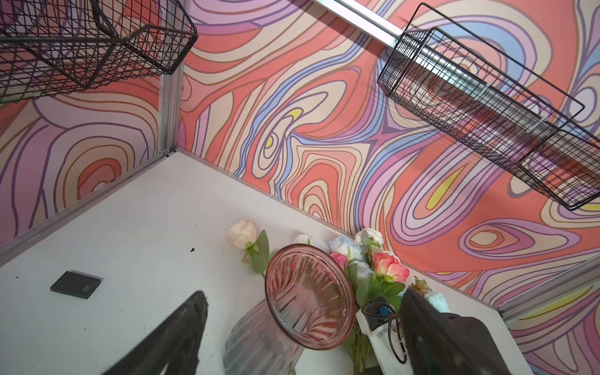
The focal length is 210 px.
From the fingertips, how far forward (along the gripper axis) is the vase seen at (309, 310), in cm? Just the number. 9.8
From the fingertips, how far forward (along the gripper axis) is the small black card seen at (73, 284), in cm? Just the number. 14.9
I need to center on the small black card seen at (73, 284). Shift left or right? left
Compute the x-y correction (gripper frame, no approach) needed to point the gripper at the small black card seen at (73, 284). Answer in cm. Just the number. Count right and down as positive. [-32.3, +16.6]
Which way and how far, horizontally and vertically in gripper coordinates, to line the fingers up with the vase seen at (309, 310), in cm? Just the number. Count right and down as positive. [+1.1, +15.0]
